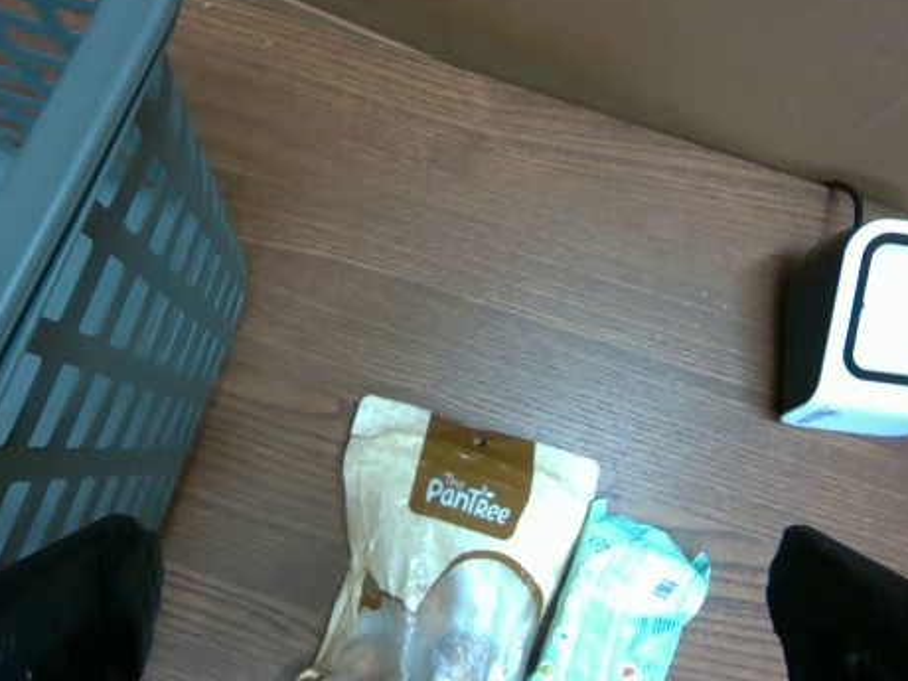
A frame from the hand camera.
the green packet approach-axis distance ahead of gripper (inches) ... 8
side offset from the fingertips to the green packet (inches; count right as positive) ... +4
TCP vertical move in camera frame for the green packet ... down
